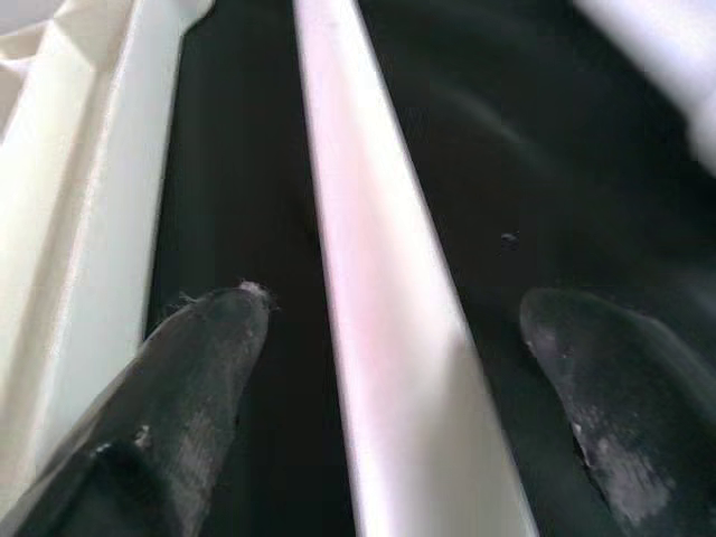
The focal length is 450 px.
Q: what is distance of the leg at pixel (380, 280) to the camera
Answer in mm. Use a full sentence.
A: Looking through the camera, the leg at pixel (380, 280) is about 114 mm away.
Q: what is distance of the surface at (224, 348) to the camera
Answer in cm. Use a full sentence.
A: From where the picture was taken, the surface at (224, 348) is about 7.7 cm away.
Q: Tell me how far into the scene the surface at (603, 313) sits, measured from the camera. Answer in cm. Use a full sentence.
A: The distance between the lens and the surface at (603, 313) is 7.8 cm.
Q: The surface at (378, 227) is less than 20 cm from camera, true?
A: Yes.
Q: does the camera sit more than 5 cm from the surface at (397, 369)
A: Yes.
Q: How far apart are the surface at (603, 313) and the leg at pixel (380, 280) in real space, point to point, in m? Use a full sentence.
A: The leg at pixel (380, 280) lies at a distance from the surface at (603, 313) of about 0.052 m.
